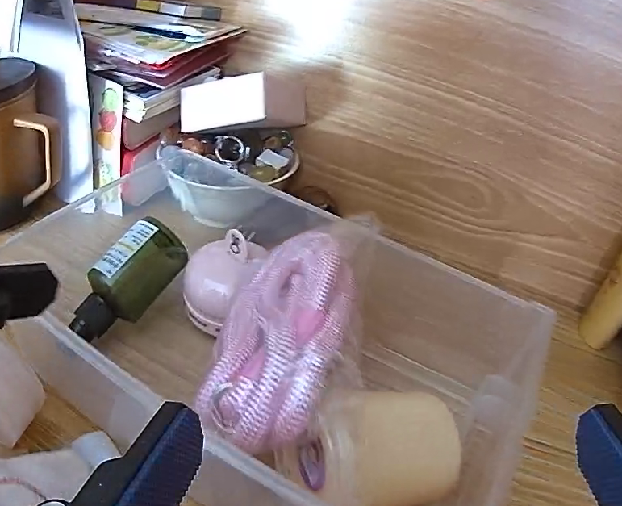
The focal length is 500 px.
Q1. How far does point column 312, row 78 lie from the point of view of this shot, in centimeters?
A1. 38.4

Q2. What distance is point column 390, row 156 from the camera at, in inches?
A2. 15.3

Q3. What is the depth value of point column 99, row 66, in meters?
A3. 0.313

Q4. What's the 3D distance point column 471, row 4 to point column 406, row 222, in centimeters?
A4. 18.4

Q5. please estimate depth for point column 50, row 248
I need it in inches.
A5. 10.1

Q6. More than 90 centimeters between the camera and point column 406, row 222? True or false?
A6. false

